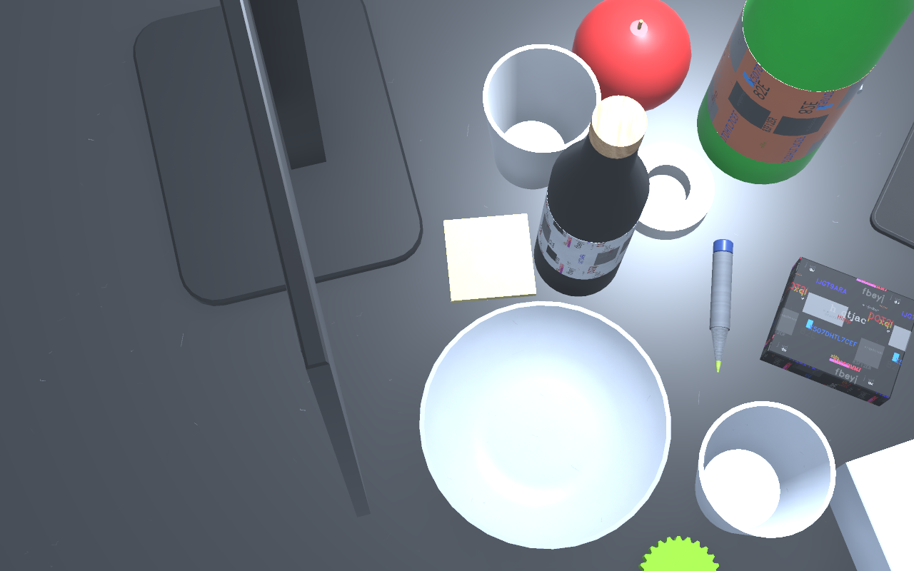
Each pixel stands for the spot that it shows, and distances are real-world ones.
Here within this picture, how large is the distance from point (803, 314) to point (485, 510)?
25.0cm

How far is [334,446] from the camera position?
23.96 inches

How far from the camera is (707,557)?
3.020ft

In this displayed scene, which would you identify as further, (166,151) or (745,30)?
(166,151)

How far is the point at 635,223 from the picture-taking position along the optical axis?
2.856ft

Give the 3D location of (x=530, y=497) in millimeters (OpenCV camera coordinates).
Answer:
(48, 139, 936)

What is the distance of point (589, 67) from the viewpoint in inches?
36.52

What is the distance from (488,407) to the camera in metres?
0.953

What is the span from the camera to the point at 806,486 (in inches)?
35.40

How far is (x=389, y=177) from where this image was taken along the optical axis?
0.994 meters

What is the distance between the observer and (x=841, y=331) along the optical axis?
0.951 meters

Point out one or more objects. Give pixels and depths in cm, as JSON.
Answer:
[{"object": "marker", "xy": [720, 296], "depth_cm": 96.9}]

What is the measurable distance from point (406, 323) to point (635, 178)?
0.220m

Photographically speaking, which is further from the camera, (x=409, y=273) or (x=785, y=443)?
(x=409, y=273)

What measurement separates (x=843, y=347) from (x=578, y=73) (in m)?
0.253

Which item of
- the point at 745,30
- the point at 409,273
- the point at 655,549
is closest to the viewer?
the point at 745,30

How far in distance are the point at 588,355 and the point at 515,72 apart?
0.640 feet

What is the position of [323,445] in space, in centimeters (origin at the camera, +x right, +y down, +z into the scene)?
(-8.8, 10.6, 94.8)
